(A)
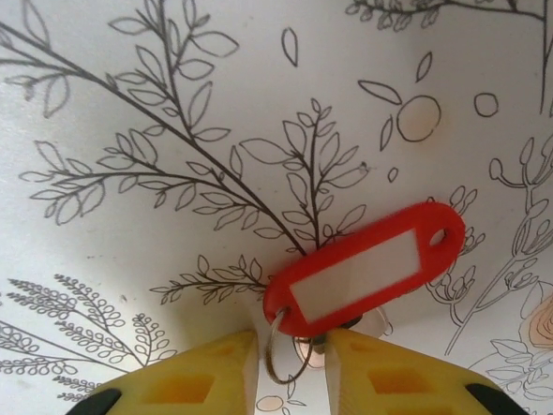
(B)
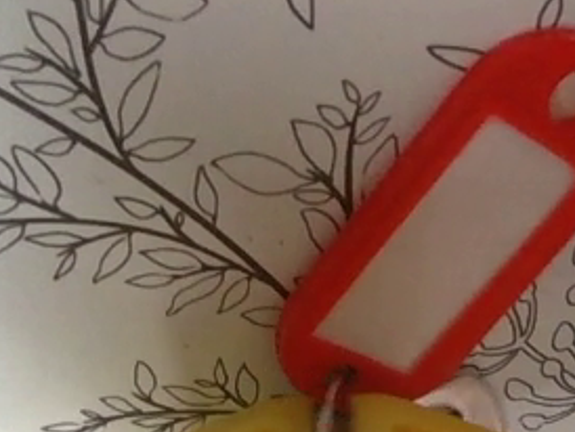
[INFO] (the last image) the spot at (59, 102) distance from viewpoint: 72 millimetres
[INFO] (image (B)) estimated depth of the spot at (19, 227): 79 millimetres
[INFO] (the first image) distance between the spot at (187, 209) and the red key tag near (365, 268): 41 millimetres
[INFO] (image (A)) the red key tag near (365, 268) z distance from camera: 83 millimetres
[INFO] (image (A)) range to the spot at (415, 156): 72 millimetres
